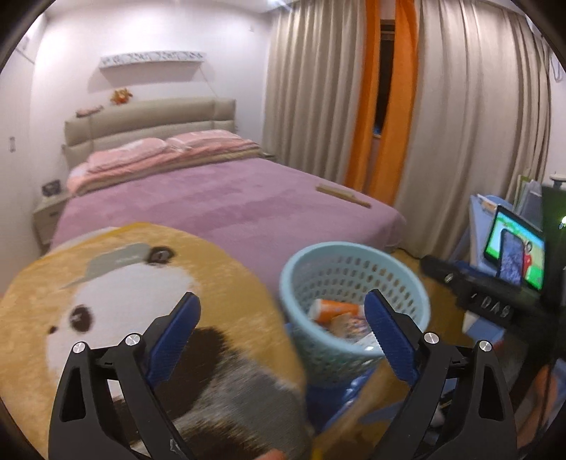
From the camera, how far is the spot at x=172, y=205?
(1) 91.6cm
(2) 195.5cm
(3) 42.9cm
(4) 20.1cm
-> (1)
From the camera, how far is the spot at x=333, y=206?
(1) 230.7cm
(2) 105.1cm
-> (2)
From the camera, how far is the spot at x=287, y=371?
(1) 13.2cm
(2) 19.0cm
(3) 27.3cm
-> (2)
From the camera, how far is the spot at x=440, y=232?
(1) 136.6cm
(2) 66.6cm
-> (1)
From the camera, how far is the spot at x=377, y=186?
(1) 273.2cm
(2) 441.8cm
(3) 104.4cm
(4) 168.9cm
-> (4)
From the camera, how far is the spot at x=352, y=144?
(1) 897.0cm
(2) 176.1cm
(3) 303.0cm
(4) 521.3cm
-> (2)
